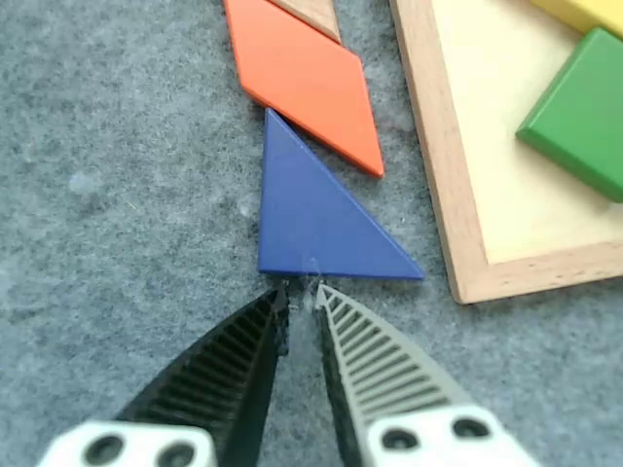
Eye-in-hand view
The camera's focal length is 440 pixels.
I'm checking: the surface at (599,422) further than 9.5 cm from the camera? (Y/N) Y
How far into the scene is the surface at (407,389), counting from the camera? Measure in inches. About 3.3 in
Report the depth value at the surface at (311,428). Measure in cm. About 13.0 cm
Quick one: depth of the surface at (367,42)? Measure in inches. About 5.3 in
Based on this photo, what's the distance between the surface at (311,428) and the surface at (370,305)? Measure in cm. About 4.0 cm
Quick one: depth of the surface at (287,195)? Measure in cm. About 12.4 cm
